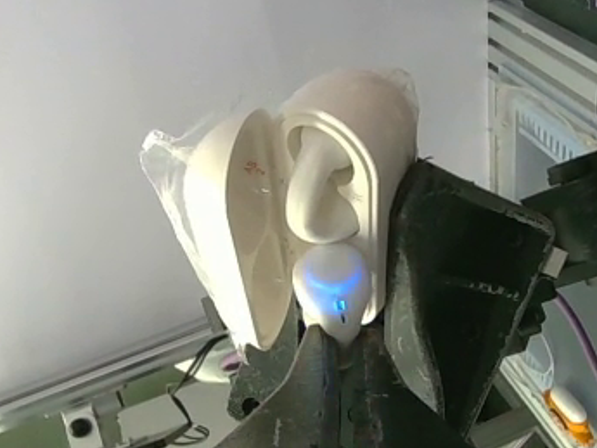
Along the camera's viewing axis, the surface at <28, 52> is 609 mm out.
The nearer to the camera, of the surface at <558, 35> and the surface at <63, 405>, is the surface at <558, 35>.
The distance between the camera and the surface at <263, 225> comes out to 136 mm.
